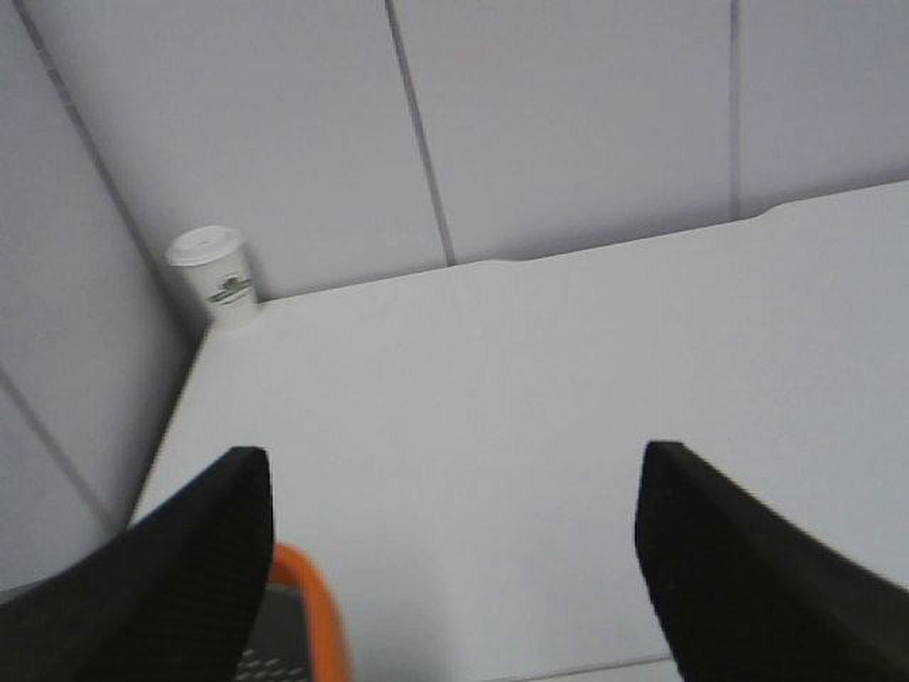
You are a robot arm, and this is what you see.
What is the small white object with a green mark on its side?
It looks like a disposable cup with a lid.
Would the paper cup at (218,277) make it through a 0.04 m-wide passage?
no
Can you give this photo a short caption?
A nearly bare white table beside grey partition panels, seen from between two dark gripper fingers.
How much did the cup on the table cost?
I can't tell the cup's price from the photo.
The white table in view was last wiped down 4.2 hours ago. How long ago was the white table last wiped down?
4.2 hours ago
